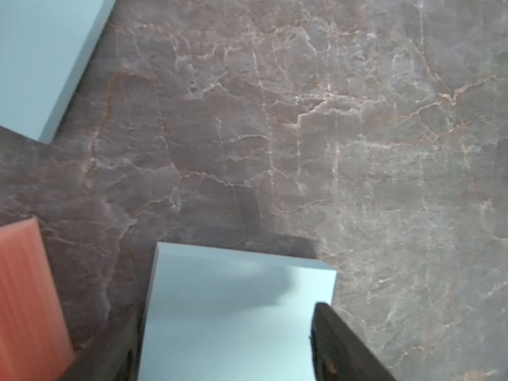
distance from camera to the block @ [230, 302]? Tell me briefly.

9.8 cm, roughly.

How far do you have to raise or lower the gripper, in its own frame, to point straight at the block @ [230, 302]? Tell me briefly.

Shift 0.2 cm up to line up.

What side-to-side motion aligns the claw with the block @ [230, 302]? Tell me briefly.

0.4 cm to the right, roughly.

